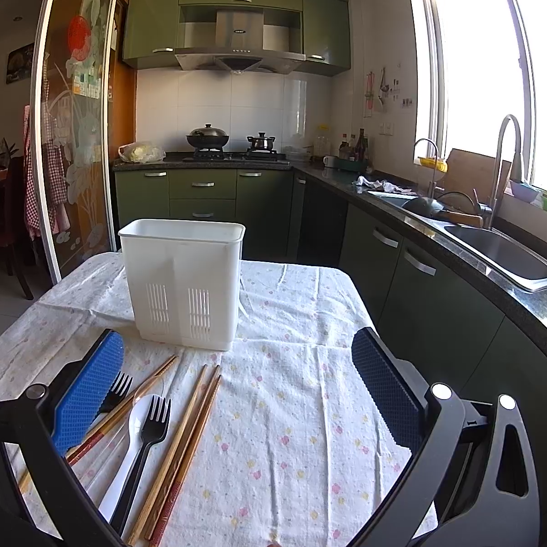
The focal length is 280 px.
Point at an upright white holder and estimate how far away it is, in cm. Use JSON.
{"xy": [183, 283], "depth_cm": 31.7}
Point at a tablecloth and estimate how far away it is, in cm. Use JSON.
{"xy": [304, 411], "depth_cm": 26.8}
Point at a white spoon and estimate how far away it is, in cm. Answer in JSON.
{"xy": [134, 448], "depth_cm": 21.6}
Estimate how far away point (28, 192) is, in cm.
120.9
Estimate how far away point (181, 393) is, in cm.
28.9
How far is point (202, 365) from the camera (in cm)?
33.3
